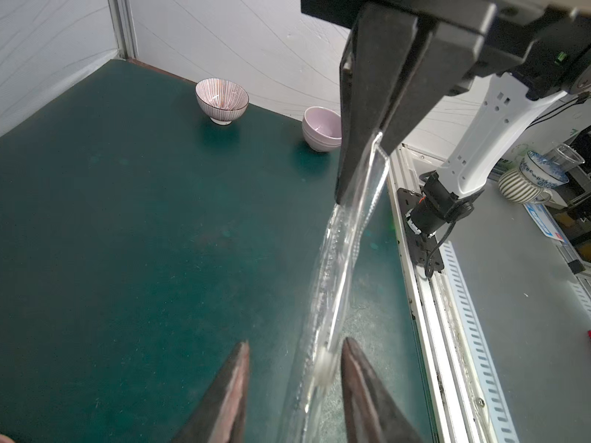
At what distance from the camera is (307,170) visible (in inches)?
22.05

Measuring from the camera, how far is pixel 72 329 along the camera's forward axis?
0.925ft

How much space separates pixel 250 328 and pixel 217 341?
0.043 meters

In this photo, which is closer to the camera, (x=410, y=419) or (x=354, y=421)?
(x=354, y=421)

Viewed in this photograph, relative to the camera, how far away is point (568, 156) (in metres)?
0.743

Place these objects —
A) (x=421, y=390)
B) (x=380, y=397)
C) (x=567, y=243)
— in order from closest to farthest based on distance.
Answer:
1. (x=380, y=397)
2. (x=421, y=390)
3. (x=567, y=243)

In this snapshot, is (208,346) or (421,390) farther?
(421,390)

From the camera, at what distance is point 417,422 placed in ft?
1.124

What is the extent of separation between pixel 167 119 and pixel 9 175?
0.838ft

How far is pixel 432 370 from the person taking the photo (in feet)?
1.269

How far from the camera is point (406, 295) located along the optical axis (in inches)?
17.90

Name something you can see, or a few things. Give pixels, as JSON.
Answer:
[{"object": "striped bowl", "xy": [221, 100]}, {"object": "lilac bowl", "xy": [321, 128]}, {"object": "white snap button", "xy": [324, 364]}]

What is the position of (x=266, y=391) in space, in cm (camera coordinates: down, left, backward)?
(19.4, 3.5, -30.8)

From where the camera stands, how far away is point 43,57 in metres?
0.434

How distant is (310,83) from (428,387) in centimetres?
64.5

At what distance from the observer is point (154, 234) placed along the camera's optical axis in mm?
371

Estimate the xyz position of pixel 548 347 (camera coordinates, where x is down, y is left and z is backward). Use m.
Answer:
(0.229, -0.492, -0.489)

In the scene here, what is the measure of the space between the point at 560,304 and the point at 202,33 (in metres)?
1.026
